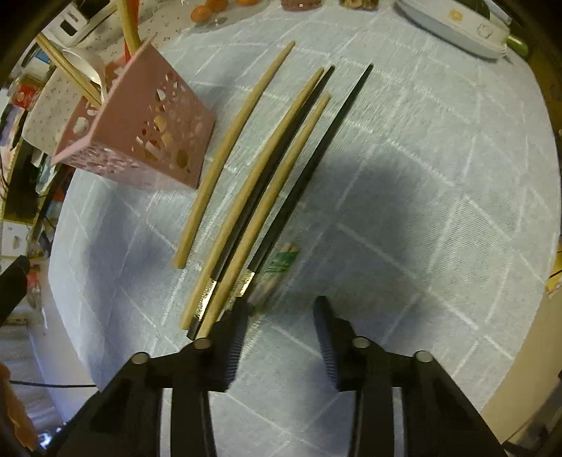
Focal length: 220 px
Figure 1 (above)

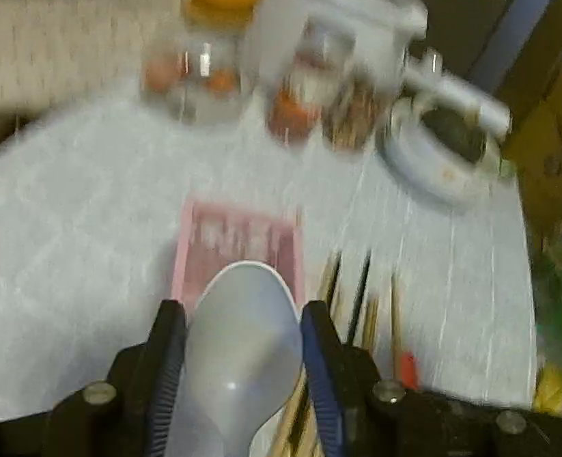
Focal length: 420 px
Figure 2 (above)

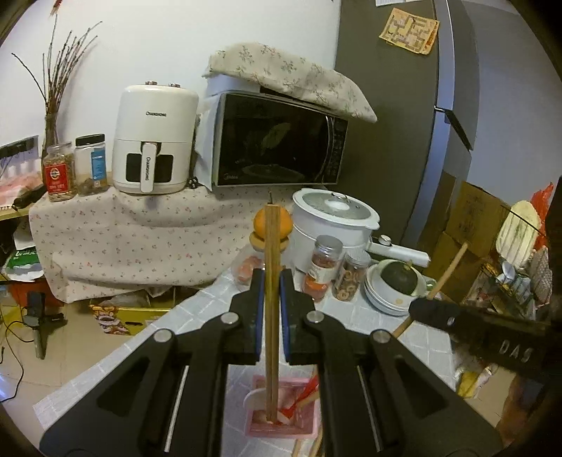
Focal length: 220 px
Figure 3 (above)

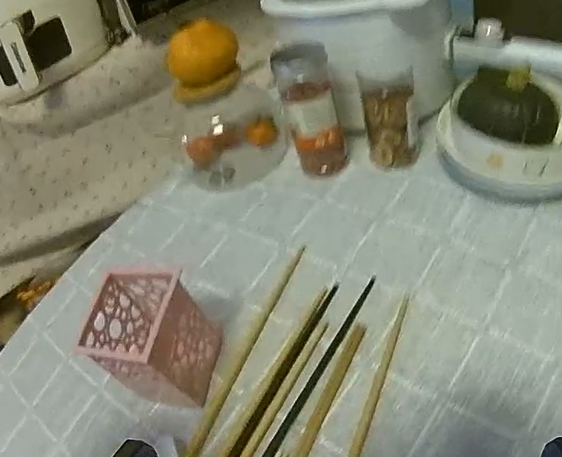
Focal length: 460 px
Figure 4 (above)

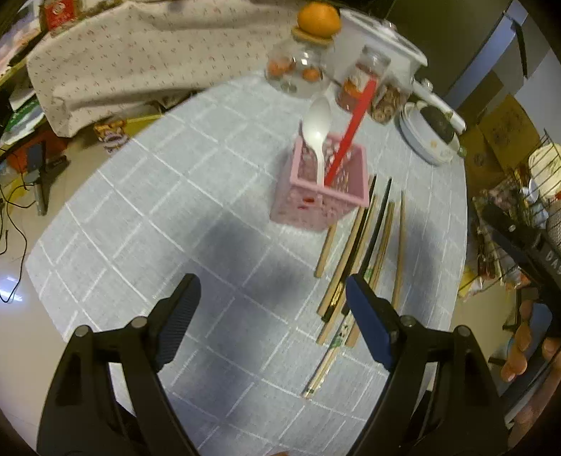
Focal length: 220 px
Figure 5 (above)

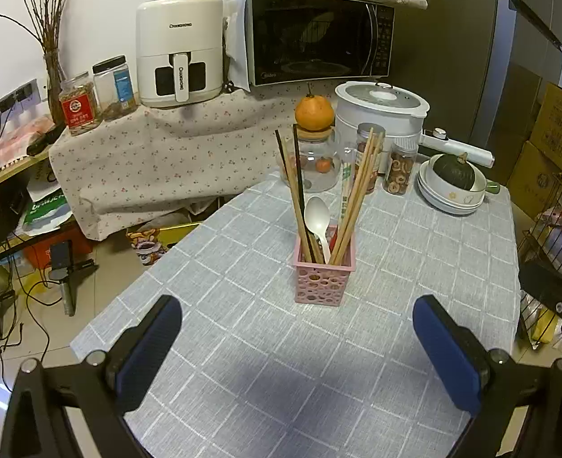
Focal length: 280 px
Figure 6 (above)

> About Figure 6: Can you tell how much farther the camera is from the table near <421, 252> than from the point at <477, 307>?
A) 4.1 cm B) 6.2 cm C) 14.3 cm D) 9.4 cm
D) 9.4 cm
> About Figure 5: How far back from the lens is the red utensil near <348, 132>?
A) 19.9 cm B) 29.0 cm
A) 19.9 cm
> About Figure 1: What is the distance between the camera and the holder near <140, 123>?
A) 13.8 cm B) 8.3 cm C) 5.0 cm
B) 8.3 cm
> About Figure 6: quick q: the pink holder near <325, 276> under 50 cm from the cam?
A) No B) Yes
B) Yes
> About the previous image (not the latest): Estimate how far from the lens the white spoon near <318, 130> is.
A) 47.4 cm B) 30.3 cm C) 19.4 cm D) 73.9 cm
C) 19.4 cm
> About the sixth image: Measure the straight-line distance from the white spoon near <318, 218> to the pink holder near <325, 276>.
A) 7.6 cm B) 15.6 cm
A) 7.6 cm
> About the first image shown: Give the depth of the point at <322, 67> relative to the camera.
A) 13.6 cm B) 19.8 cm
A) 13.6 cm
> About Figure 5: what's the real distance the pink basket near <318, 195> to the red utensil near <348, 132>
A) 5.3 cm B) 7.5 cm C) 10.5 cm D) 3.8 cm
B) 7.5 cm
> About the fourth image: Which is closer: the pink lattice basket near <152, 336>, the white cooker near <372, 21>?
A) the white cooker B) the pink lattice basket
B) the pink lattice basket
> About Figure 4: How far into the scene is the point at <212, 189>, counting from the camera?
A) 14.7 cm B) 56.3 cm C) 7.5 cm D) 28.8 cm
B) 56.3 cm
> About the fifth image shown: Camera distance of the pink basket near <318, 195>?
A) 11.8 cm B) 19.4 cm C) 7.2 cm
B) 19.4 cm
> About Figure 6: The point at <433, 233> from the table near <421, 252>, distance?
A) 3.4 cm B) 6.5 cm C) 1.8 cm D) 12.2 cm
B) 6.5 cm
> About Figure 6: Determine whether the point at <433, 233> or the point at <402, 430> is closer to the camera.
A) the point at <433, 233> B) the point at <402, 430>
B) the point at <402, 430>
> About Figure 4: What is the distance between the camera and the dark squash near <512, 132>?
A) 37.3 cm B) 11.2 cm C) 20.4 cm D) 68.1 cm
A) 37.3 cm
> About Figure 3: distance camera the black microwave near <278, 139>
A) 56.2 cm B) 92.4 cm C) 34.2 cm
A) 56.2 cm
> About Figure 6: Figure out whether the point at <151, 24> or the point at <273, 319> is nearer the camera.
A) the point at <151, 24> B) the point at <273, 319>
B) the point at <273, 319>
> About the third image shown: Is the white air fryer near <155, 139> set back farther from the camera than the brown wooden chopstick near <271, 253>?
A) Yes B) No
A) Yes
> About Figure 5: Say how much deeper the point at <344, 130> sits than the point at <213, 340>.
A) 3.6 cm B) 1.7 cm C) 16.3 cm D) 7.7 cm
C) 16.3 cm
